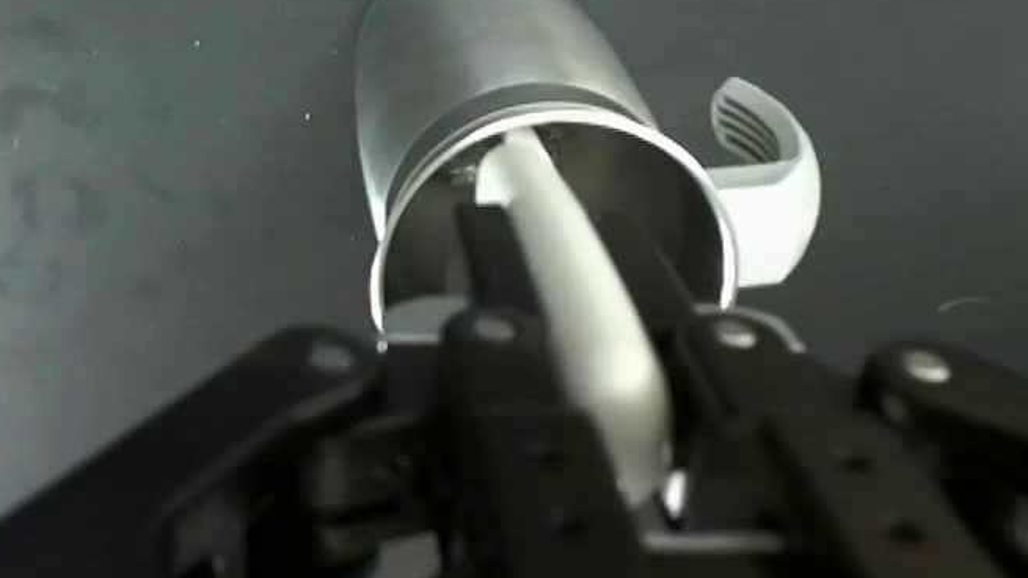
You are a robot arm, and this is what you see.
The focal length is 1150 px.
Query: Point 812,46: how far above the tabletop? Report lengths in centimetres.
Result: 0.0 centimeters
